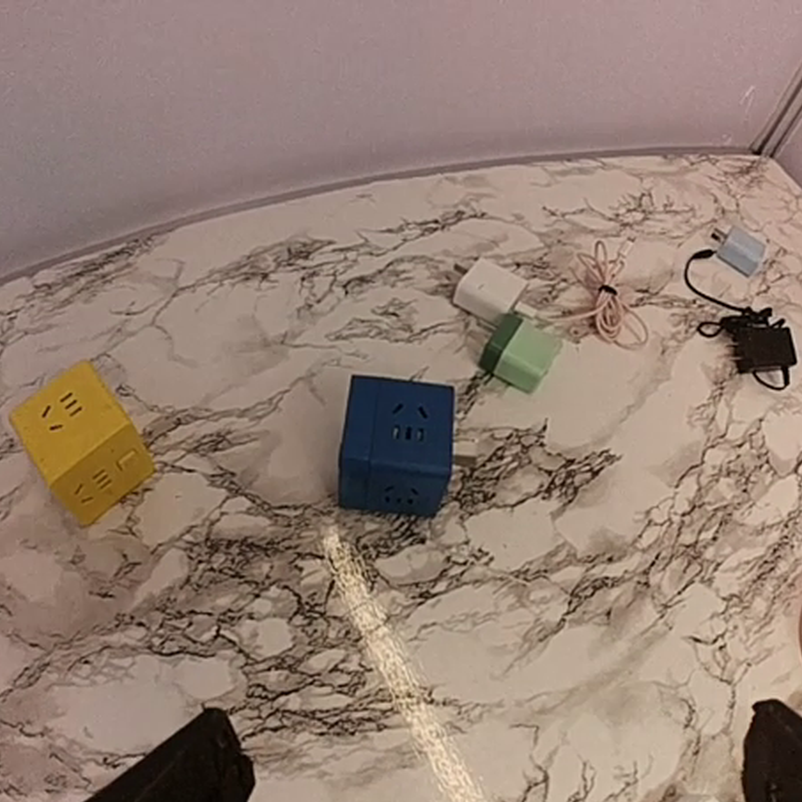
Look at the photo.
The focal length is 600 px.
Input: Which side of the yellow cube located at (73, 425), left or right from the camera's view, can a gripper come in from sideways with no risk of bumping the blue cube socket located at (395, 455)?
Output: left
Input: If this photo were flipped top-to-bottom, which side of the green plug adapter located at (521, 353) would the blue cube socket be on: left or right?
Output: left
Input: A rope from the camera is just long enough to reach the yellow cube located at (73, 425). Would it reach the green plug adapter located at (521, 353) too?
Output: no
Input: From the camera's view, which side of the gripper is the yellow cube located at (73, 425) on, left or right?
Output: left
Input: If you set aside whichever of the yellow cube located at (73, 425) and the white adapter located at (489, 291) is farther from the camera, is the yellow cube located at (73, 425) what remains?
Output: yes
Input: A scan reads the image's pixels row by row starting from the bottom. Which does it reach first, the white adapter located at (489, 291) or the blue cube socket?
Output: the blue cube socket
